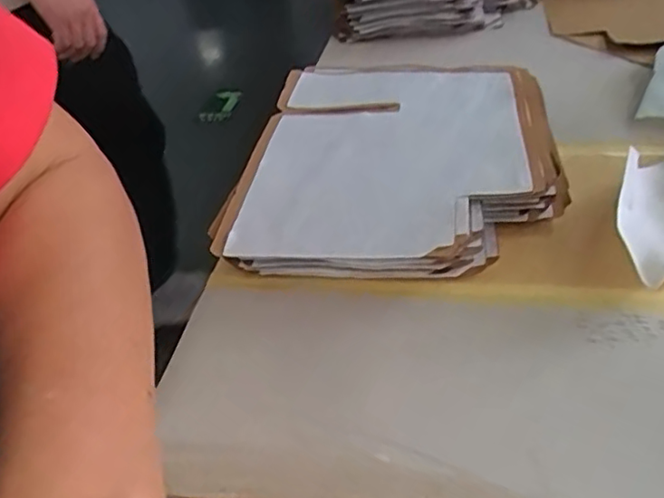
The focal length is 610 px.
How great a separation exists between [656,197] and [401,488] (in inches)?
10.23

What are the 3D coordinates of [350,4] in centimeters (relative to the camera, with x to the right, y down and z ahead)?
(2.0, -25.9, 64.2)

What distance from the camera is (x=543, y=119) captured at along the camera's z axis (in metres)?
0.431

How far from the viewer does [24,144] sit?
0.895 ft

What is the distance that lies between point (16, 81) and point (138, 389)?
142 millimetres

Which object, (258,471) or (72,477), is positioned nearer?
(72,477)

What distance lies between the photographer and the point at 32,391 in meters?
0.219

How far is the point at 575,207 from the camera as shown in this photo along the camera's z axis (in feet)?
1.327

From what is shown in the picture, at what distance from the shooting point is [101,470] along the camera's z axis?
19.7cm

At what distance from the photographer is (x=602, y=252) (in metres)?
0.366

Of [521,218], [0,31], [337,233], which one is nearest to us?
[0,31]

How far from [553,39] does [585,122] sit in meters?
0.100

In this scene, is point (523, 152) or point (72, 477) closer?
point (72, 477)

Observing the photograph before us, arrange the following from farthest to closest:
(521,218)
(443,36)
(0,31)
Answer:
(443,36), (521,218), (0,31)

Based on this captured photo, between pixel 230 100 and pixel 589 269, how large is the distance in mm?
1881

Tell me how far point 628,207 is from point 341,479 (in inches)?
8.69

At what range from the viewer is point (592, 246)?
14.67 inches

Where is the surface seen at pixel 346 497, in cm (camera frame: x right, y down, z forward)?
(0.7, 11.0, 26.9)

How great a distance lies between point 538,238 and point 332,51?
38.2cm

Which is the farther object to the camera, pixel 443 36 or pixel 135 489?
pixel 443 36

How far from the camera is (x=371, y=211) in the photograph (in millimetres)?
370

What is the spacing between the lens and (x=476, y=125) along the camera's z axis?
0.424 metres

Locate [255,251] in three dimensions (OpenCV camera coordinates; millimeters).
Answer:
(-44, 1, 352)
